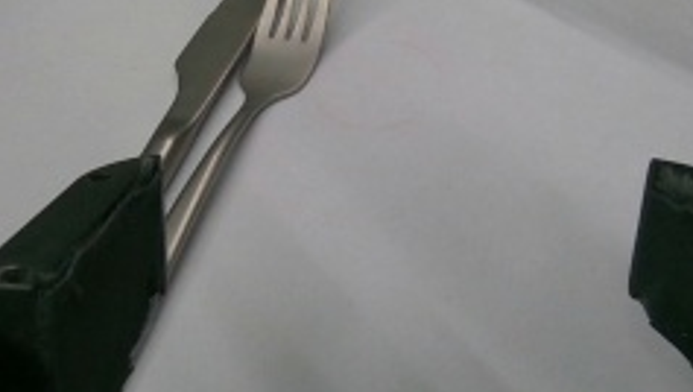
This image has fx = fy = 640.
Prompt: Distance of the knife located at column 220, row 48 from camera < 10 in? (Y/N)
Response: Y

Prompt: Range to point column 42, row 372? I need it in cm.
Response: 6.3

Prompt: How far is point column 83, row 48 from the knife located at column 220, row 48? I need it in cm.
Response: 5.5

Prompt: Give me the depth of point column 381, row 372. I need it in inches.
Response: 5.4

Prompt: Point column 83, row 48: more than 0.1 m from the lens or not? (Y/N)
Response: Y

